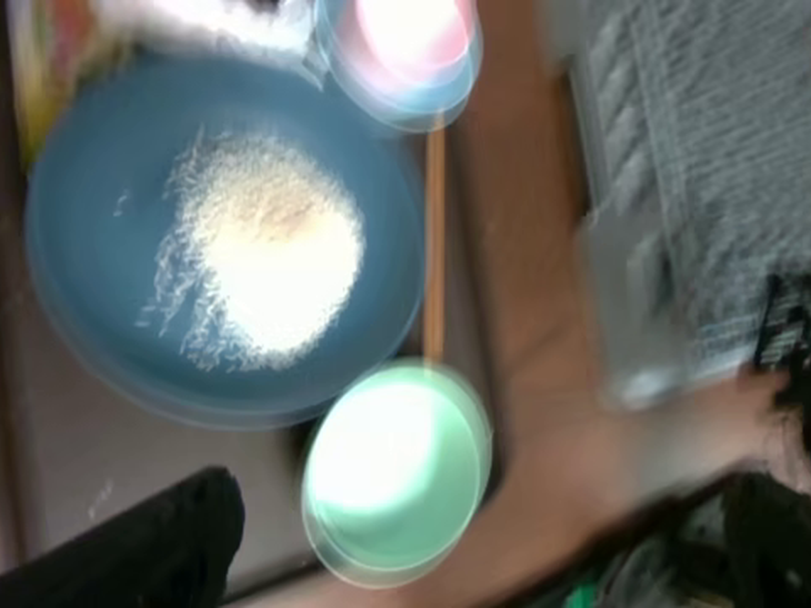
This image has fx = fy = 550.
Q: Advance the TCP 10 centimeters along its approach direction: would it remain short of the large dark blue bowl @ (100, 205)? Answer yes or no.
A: Yes.
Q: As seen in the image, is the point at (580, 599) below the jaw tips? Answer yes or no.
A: Yes.
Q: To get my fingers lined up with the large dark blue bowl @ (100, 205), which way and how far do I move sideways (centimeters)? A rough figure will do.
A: 20 centimeters left.
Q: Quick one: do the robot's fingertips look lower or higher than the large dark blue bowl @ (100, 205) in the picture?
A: Lower.
